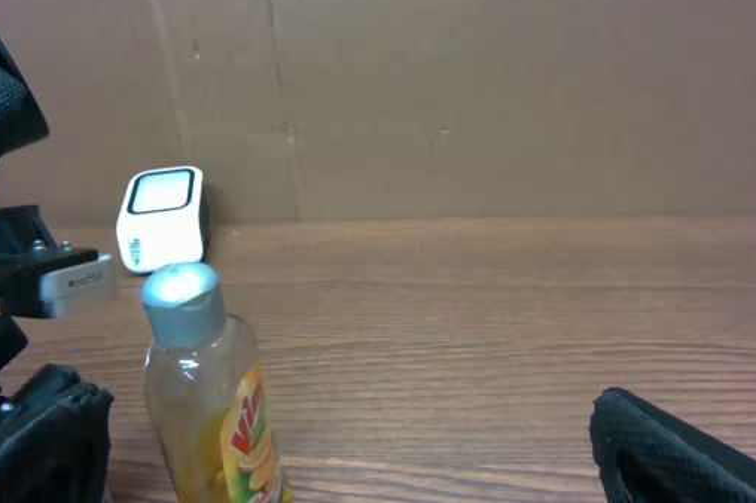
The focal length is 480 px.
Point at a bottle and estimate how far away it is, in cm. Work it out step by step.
Pixel: (206, 398)
Edges: (146, 403), (260, 376)
Size in the image = sqrt((260 - 146)**2 + (403 - 376)**2) = 117 px
Actual size ~ 4.9 cm
Distance = focal length * actual size / size in the image = 480 * 4.9 / 117 = 20.1 cm
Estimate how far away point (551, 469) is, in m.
0.288
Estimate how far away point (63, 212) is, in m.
0.708
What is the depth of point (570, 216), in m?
0.612
